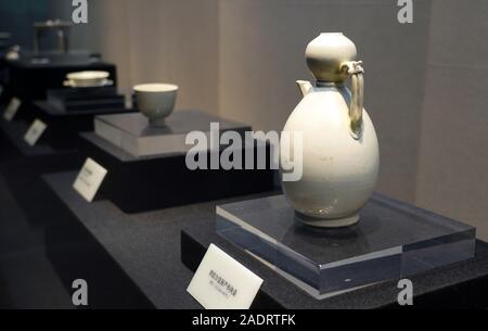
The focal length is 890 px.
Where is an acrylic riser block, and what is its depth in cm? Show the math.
Location: (346, 246)
Edges: (218, 231), (474, 249)
Apparent span = √((474 - 218)² + (249 - 231)²) = 257 px
True span ≈ 32.0 cm
Depth = focal length · true span / apparent span = 890 · 32.0 / 257 = 110.8 cm
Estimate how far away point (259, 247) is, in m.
1.143
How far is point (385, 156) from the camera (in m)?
1.483
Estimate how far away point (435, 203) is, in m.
1.352
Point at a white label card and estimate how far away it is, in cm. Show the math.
Location: (223, 282)
Edges: (196, 271), (255, 294)
Apparent span = √((255 - 196)² + (294 - 271)²) = 63 px
True span ≈ 7.9 cm
Depth = focal length · true span / apparent span = 890 · 7.9 / 63 = 111.6 cm
